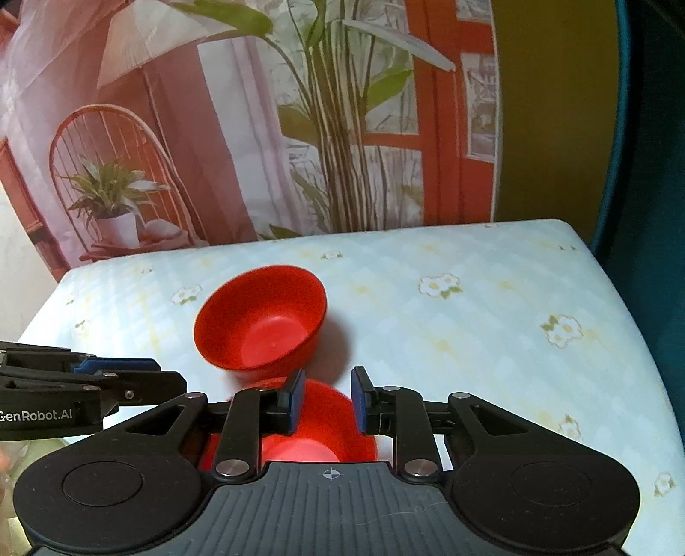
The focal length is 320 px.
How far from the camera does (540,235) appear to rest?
35.5 centimetres

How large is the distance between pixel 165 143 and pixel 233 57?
192 millimetres

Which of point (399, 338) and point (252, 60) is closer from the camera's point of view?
point (399, 338)

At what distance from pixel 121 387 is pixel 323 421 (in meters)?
0.129

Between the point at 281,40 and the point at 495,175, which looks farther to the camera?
the point at 495,175

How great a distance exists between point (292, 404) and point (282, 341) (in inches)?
7.83

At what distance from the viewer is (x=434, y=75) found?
31.0 centimetres

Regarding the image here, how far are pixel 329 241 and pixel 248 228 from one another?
186mm

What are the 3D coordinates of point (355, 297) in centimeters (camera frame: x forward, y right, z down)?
(33.2, 2.8, -0.2)

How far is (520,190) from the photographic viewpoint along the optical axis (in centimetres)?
39.0

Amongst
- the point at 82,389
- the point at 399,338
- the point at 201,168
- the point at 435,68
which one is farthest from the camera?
the point at 201,168

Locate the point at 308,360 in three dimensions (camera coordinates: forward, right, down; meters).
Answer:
(0.281, -0.017, 0.055)

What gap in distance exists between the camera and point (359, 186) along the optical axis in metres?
0.444

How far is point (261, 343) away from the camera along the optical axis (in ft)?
0.980

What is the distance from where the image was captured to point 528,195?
39.6cm

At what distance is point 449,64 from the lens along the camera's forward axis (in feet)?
0.963

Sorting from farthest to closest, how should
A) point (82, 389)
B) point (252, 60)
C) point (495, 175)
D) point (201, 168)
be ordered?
point (201, 168) > point (495, 175) > point (252, 60) > point (82, 389)

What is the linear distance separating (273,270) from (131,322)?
0.231 m

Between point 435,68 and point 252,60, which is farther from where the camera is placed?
point 252,60

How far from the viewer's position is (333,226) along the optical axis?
0.507 metres

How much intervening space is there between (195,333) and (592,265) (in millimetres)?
441

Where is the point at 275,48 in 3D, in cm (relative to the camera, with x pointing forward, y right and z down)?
(32.0, -6.9, -32.5)

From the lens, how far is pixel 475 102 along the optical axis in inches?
12.57
